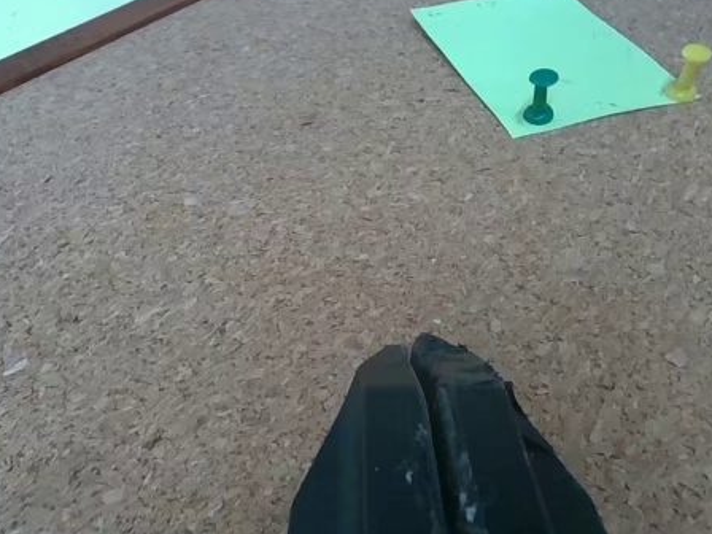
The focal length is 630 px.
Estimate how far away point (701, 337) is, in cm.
11.0
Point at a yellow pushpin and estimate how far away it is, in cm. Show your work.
Location: (692, 69)
Opposite edges: (679, 101), (701, 44)
Apparent size = √((701 − 679)² + (101 − 44)²) = 61 px
Real size ≈ 1.5 cm
Depth = focal length × real size / apparent size = 630 × 1.5 / 61 = 15.5 cm
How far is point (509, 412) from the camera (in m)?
0.078
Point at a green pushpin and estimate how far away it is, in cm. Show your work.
Location: (541, 99)
Opposite edges: (536, 125), (543, 69)
Apparent size = √((543 − 536)² + (125 − 69)²) = 56 px
Real size ≈ 1.3 cm
Depth = focal length × real size / apparent size = 630 × 1.3 / 56 = 14.6 cm
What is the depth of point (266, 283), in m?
0.128
